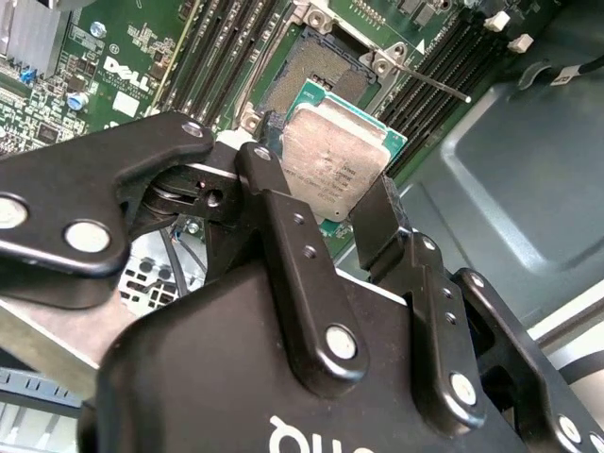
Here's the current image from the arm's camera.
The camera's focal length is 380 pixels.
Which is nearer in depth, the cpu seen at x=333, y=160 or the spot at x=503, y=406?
the spot at x=503, y=406
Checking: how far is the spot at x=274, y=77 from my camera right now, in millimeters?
225 mm
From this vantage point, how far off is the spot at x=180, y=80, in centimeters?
22.1 cm
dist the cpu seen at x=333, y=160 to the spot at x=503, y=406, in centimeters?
9.9 cm
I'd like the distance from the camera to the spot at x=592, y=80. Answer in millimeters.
181 mm
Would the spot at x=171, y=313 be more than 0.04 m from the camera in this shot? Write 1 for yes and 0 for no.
1
